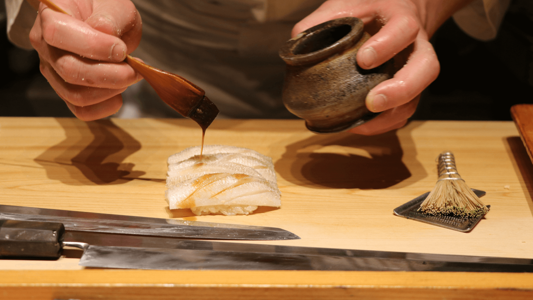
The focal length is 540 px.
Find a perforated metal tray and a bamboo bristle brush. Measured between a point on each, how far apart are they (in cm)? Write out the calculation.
Perforated metal tray: at (439, 219), depth ≈ 37.5 cm
Bamboo bristle brush: at (451, 192), depth ≈ 38.3 cm
Offset in the image plane ≈ 2.1 cm
Depth offset = 38.3 - 37.5 = 0.8 cm
Distance = sqrt(offset in the image plane^2 + depth offset^2) = sqrt(2.1^2 + 0.8^2) = 2.2 cm
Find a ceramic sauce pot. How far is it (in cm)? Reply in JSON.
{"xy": [329, 75], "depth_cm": 36.2}
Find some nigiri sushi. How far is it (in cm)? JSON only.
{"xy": [221, 181], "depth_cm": 38.3}
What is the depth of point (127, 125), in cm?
51.8
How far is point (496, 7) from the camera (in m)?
0.55
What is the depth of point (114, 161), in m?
0.45
